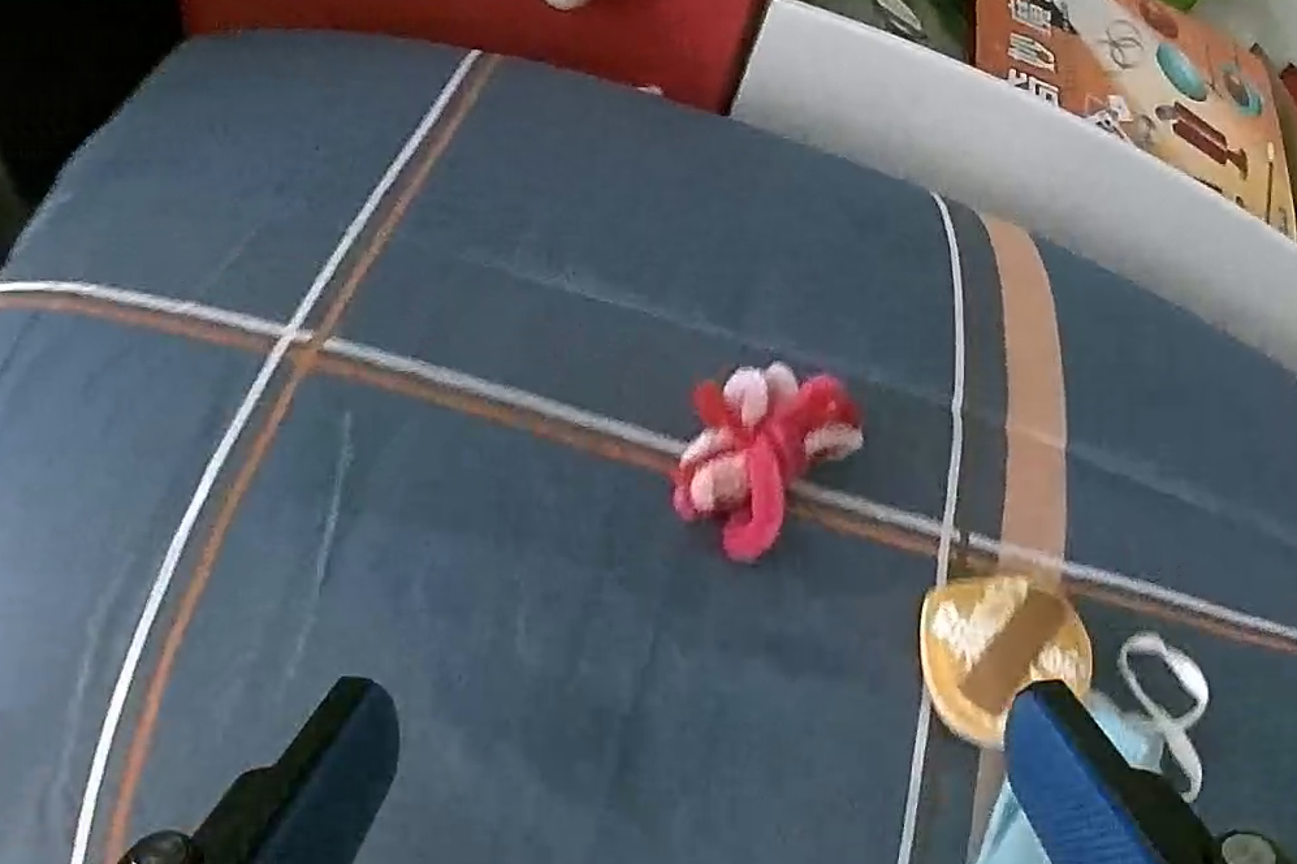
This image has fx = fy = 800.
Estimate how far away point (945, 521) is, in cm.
24.0
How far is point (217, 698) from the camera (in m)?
0.163
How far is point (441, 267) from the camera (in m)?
0.233
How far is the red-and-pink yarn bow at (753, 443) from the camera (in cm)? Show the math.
Real size ≈ 3.5 cm
Edges: (695, 392), (796, 481)
Size in pixels = sqrt((796 - 695)^2 + (481 - 392)^2) = 135 px
Depth = focal length * real size / size in pixels = 800 * 3.5 / 135 = 20.7 cm
